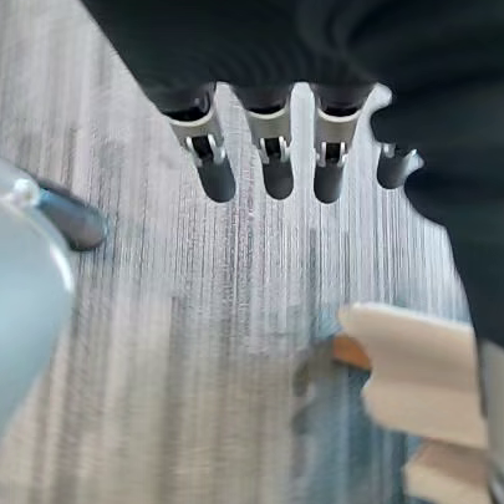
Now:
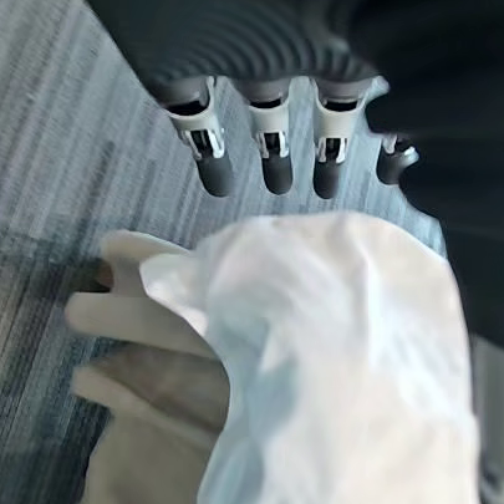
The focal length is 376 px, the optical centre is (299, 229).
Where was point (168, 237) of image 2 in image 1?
[375, 298]
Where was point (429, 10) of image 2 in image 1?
on the gripper
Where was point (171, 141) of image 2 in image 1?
[354, 209]
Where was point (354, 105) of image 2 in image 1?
on the gripper
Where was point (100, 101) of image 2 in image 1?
[297, 196]
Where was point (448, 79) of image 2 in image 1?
on the gripper
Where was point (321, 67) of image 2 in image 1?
on the gripper
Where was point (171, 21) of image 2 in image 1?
on the gripper
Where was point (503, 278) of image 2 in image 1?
on the gripper
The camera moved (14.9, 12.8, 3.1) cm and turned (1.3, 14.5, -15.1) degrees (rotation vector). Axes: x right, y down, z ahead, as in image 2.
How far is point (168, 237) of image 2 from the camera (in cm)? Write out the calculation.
In image 1: (375, 298)
Lens distortion: small
With the camera's turn undone = (375, 298) rotated by (-1.3, -14.5, 15.1) degrees = (259, 311)
Disparity in x = 259 - 168 = 91 px
Pixels from centre = 259 - 299 = -40 px
Depth = (focal length * move right - pixels from centre * move ahead) / disparity = (376 * 14.9 - (-40) * 3.1) / 91 = (5602.4 - (-124)) / 91 = 5726.4 / 91 = 62.9 cm
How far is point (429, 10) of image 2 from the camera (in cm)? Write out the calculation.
In image 1: it moves with the camera, so can't triangulate
Estimated depth ~ 5.1 cm
